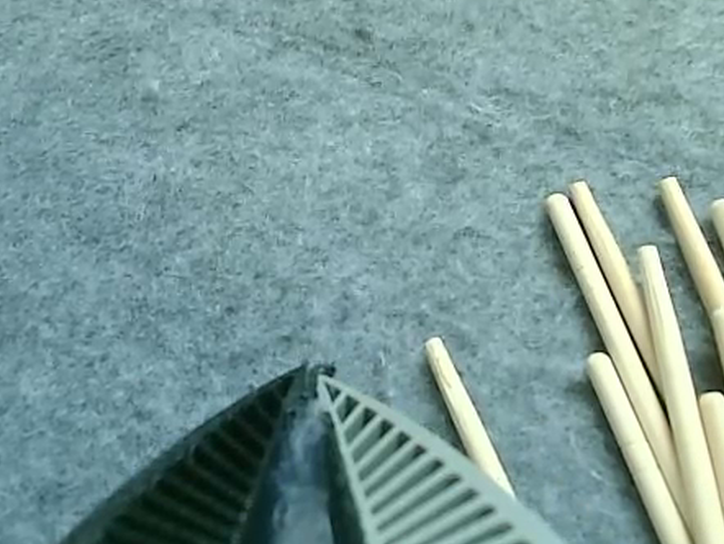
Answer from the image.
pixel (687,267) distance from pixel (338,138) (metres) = 0.092
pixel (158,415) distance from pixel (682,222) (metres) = 0.130
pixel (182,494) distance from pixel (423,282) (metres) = 0.093
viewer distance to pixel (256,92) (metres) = 0.204
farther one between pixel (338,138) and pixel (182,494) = pixel (338,138)
